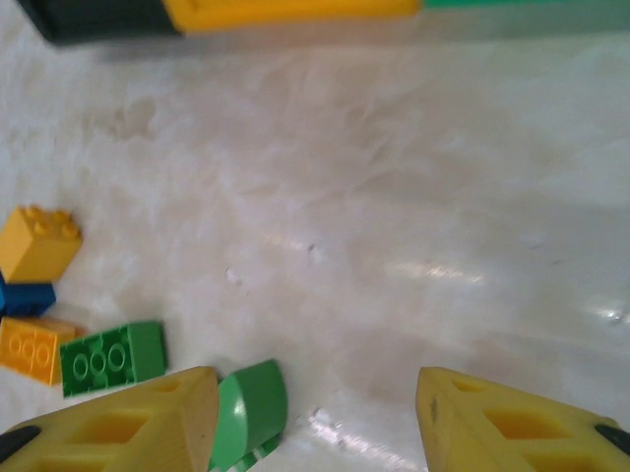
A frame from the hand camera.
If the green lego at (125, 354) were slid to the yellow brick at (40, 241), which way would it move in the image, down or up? up
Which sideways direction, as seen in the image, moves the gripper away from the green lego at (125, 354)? right
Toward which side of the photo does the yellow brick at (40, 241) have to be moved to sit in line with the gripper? right
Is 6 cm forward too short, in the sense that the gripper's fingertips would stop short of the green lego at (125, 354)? Yes
